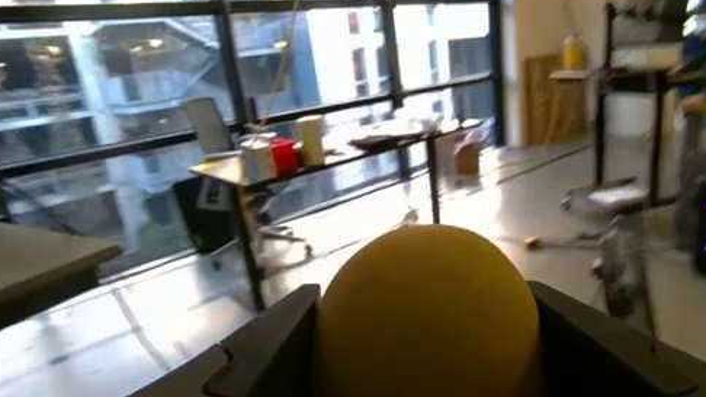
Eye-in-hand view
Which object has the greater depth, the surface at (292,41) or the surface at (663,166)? The surface at (292,41)
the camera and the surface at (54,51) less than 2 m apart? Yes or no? No
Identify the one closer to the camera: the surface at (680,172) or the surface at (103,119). The surface at (680,172)
